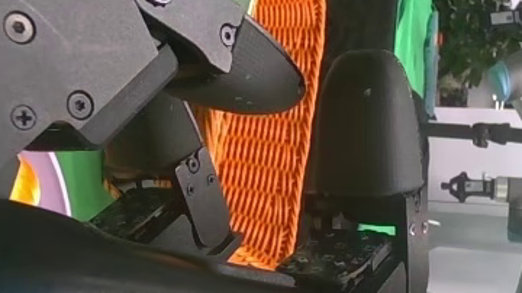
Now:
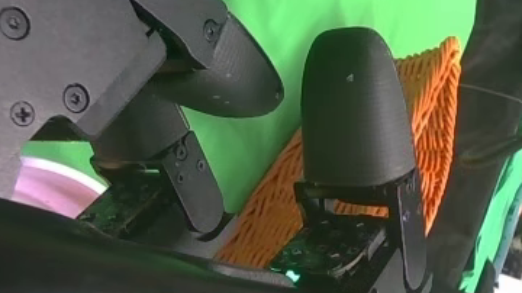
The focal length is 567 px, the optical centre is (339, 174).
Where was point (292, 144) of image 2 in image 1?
hidden
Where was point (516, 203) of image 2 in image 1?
[431, 34]
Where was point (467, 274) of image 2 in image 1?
hidden
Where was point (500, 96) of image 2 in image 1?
out of view
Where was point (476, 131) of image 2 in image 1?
out of view
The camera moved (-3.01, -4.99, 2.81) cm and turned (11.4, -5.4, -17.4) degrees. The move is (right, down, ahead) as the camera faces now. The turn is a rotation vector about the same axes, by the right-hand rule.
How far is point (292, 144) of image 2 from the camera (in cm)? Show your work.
Match in image 1: hidden, so can't triangulate
Depth: about 40.2 cm
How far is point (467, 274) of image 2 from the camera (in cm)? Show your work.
Match in image 1: hidden, so can't triangulate
Depth: about 102.3 cm
